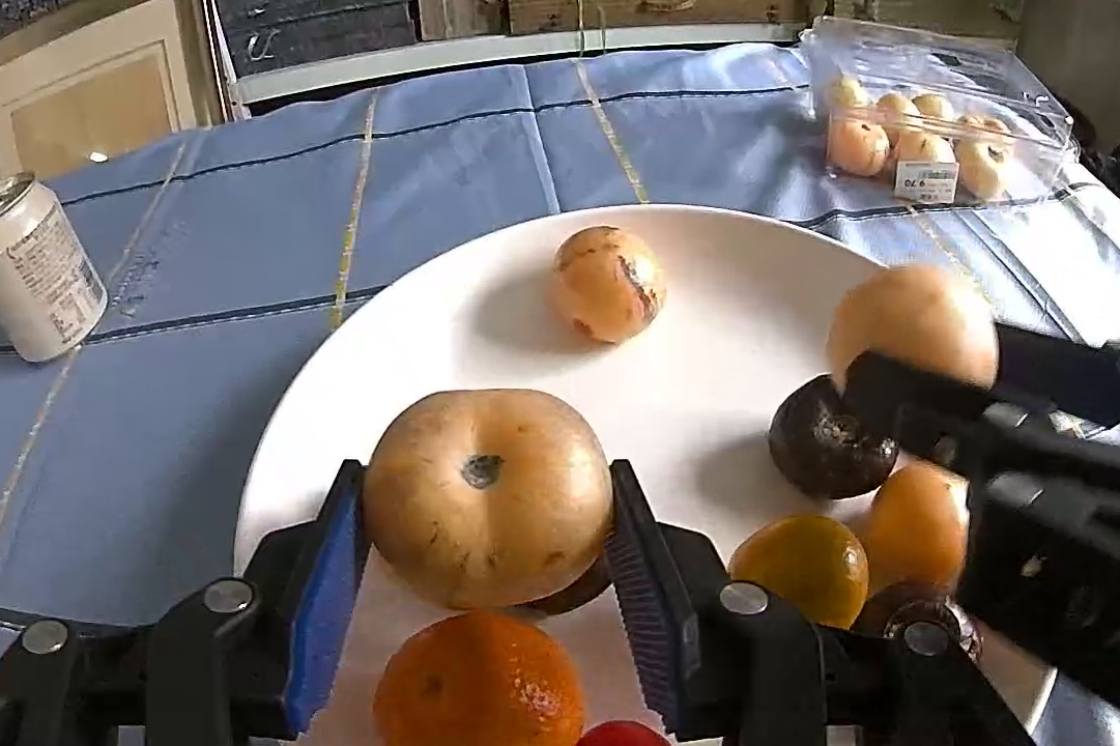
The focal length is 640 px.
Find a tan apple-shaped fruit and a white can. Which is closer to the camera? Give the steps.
Tan apple-shaped fruit: pixel (487, 490), depth ≈ 10.3 cm
White can: pixel (21, 252), depth ≈ 24.8 cm
Comparison: 10.3 < 24.8
Answer: tan apple-shaped fruit
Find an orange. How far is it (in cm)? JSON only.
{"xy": [482, 696], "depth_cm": 11.3}
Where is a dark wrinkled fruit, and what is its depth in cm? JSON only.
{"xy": [822, 449], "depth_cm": 17.1}
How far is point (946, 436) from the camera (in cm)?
9.2
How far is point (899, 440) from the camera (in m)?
0.107
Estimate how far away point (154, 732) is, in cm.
5.0
